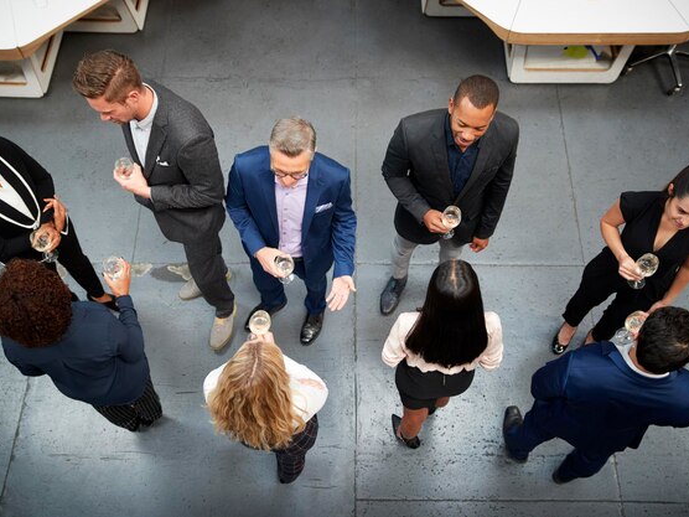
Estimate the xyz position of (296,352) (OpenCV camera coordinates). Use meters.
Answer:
(-0.29, 0.57, 3.70)

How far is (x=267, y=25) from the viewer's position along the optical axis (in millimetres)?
5051

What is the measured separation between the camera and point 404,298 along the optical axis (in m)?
3.90

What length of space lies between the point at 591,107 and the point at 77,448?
164 inches

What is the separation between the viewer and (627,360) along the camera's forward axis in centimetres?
234

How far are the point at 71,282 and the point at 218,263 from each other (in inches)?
46.8

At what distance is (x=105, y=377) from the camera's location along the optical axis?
2.57 m

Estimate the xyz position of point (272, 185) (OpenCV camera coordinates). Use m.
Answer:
(-0.32, -0.33, 2.74)

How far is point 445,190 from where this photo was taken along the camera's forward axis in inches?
117

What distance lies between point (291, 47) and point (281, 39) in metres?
0.13

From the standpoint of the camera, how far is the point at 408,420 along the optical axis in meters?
3.11

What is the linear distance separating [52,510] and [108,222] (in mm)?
1818

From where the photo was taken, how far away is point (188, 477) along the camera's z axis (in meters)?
3.31

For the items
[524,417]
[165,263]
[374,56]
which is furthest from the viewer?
[374,56]

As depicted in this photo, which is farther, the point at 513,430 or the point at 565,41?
the point at 565,41

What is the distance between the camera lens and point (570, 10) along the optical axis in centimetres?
424

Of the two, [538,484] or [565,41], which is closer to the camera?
[538,484]

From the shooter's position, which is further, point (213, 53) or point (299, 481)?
point (213, 53)

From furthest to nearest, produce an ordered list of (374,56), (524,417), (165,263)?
1. (374,56)
2. (165,263)
3. (524,417)

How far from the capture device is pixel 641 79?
4733 millimetres

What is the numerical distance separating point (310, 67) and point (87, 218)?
204 centimetres

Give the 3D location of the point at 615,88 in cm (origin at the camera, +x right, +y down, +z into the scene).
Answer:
(207, -130, 471)

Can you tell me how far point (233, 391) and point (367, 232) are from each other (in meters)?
2.25
